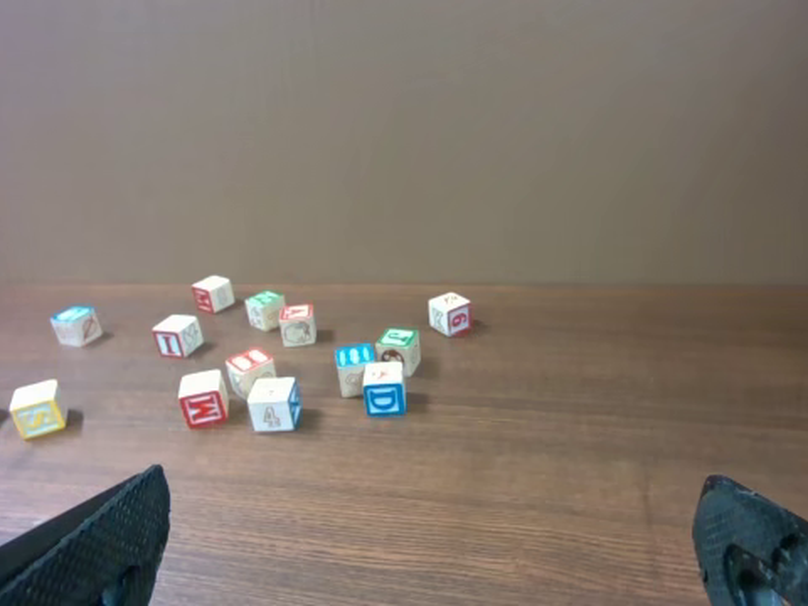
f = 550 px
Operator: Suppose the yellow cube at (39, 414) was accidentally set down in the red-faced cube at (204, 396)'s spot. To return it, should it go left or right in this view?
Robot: Left.
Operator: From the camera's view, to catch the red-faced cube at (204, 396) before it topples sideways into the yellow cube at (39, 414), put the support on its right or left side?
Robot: Left.
